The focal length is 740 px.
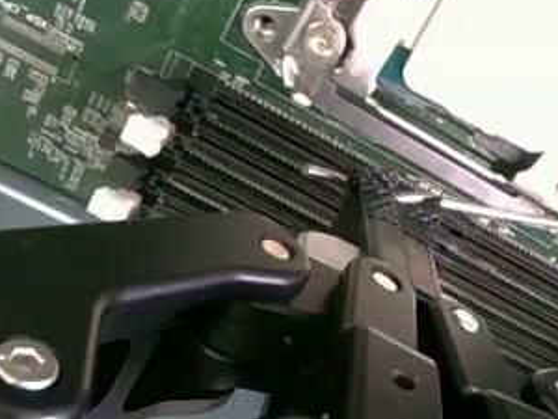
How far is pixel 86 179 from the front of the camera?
0.190 m

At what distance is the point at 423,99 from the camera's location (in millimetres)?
168

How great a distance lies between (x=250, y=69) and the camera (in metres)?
0.172

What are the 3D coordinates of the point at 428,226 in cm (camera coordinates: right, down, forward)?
(3.1, 0.4, 15.4)

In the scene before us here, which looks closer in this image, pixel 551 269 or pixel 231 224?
pixel 231 224

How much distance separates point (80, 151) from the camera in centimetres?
18.6

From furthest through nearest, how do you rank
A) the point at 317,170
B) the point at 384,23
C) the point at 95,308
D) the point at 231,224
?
the point at 317,170 → the point at 384,23 → the point at 231,224 → the point at 95,308

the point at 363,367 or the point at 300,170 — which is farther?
the point at 300,170

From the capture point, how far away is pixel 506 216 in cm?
18.3

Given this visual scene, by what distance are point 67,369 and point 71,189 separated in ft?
0.403

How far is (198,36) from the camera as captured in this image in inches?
6.69

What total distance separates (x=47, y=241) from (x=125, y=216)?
0.278 ft

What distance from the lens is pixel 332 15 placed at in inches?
6.26

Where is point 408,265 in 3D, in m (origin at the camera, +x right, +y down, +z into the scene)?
(0.023, 0.010, 0.133)

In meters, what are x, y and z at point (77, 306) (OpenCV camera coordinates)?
(-0.022, 0.011, 0.083)

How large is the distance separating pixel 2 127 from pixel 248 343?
107 mm

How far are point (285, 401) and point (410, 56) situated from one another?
3.33 inches

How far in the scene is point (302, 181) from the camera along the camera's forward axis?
0.181 m

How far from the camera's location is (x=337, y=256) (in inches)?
5.13

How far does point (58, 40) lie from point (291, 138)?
0.057m

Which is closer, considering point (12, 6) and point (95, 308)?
point (95, 308)

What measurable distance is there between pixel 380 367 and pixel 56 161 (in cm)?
12.2

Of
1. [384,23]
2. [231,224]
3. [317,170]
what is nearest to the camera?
[231,224]
